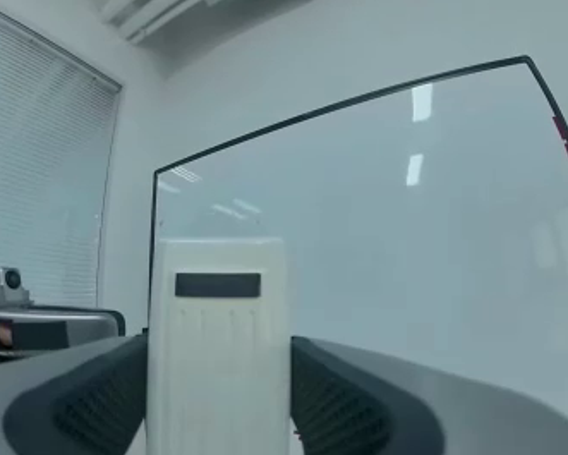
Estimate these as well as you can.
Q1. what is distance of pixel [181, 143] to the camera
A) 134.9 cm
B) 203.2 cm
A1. A) 134.9 cm

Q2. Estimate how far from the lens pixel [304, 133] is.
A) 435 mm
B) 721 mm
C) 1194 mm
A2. B) 721 mm

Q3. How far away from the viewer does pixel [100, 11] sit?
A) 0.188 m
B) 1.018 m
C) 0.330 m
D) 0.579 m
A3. B) 1.018 m

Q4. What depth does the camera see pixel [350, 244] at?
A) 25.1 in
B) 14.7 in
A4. A) 25.1 in

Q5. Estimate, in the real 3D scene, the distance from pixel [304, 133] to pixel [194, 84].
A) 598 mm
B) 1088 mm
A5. B) 1088 mm

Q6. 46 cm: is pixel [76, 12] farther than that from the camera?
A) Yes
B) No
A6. A) Yes

